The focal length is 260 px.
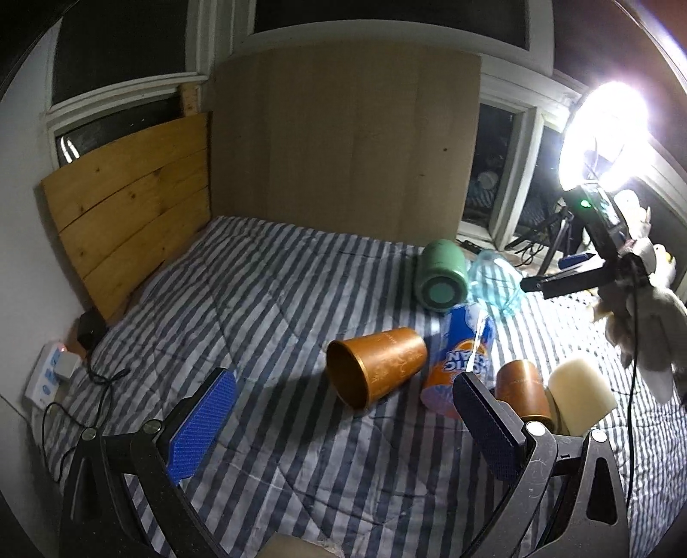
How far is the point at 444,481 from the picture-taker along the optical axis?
191mm

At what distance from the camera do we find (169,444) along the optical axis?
0.057 metres

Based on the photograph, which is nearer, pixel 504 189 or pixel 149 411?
pixel 149 411

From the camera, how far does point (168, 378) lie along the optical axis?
25.6cm

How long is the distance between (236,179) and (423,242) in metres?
0.423

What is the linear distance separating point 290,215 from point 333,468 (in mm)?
465

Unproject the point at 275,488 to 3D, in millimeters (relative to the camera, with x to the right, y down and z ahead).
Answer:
(-62, 176, 184)

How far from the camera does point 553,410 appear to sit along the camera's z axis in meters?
0.233

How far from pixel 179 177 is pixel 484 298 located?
63.8 centimetres

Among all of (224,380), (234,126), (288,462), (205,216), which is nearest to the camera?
(224,380)

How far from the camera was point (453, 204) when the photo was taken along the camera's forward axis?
42.9 centimetres

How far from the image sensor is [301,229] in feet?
1.671

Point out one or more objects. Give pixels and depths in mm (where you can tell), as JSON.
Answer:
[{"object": "clear blue cup", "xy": [493, 287]}, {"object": "blue-orange printed cup", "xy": [459, 365], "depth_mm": 227}, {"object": "green cup", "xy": [442, 279], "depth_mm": 335}, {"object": "cream cup", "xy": [579, 393]}, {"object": "tripod", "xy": [560, 242], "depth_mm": 395}, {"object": "orange cup", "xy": [378, 365], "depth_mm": 225}]

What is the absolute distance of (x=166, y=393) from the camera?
0.788ft

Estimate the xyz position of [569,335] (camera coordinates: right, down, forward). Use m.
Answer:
(0.383, 0.073, 0.326)

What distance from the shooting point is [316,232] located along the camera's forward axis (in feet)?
1.655

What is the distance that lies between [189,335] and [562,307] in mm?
627

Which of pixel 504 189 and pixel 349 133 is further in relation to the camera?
pixel 504 189
